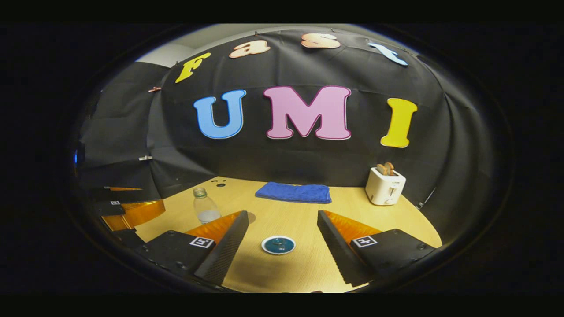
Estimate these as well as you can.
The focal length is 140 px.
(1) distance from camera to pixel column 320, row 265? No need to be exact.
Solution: Around 25cm.
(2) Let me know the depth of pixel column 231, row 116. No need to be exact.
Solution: Around 70cm.
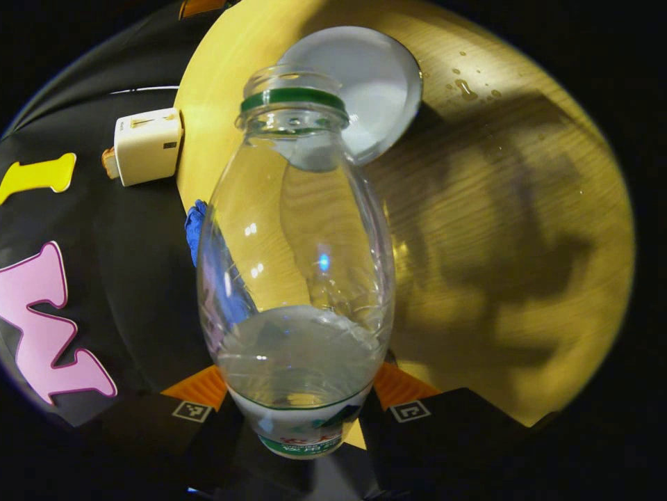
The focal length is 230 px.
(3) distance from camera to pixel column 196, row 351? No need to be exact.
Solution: Around 34cm.
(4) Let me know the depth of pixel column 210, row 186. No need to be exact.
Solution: Around 31cm.
